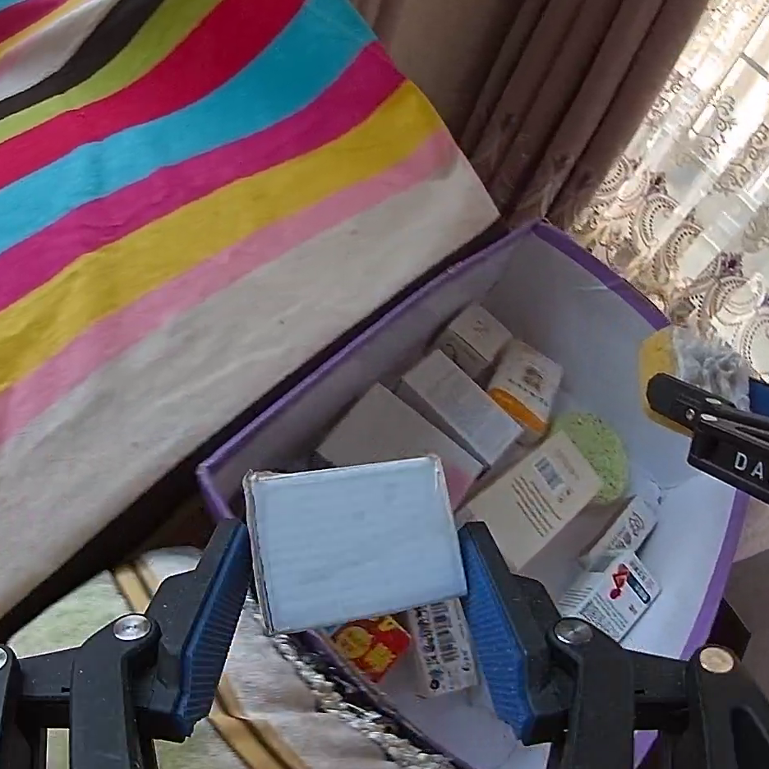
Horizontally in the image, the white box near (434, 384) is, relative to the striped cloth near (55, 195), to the right.
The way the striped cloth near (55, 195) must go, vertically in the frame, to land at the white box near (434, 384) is down.
